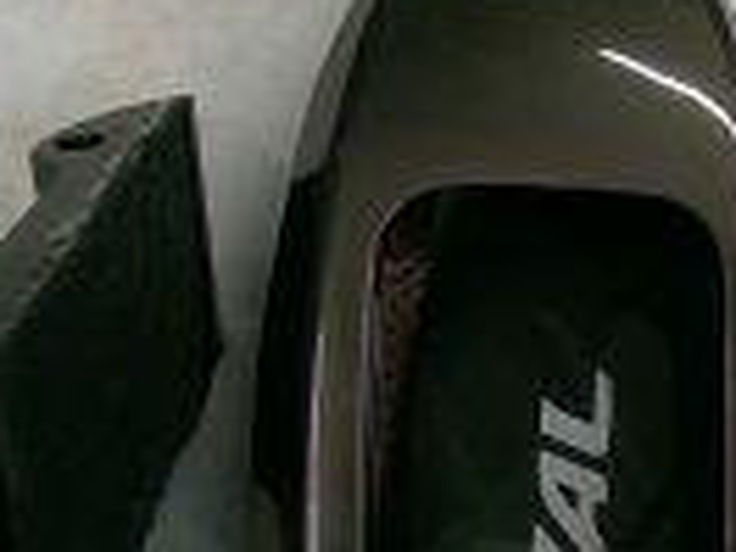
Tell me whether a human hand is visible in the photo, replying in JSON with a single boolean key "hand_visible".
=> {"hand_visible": false}
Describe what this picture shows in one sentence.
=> A blurry close-up shows a glossy dark object with a rounded black recess bearing partly visible light grey lettering, beside a matte black angular part on a pale surface.
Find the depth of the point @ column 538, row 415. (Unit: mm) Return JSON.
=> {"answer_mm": 78}
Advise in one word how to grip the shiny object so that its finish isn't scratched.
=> Gently
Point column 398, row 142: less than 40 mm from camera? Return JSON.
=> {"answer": false}
